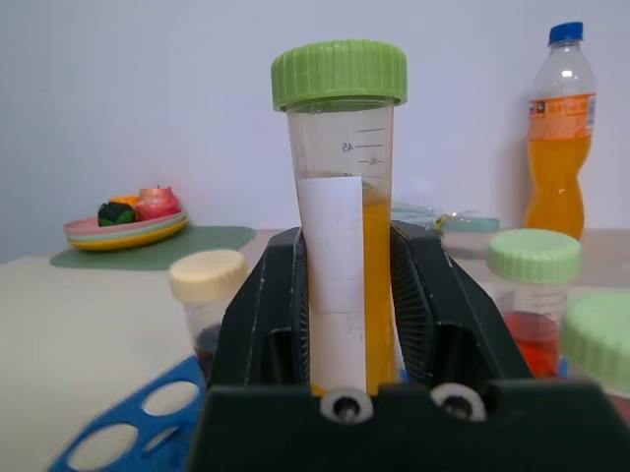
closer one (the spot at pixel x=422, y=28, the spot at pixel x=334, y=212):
the spot at pixel x=334, y=212
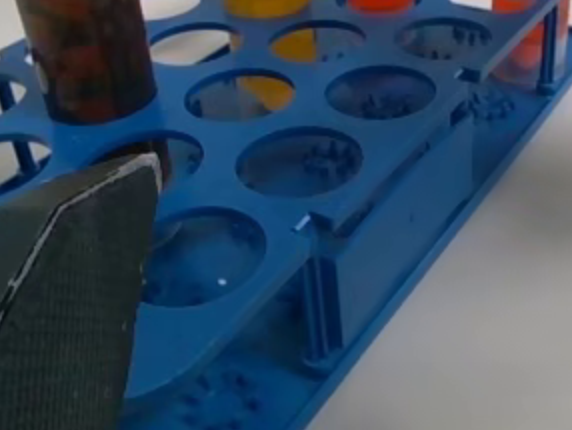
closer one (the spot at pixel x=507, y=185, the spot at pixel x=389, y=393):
the spot at pixel x=389, y=393
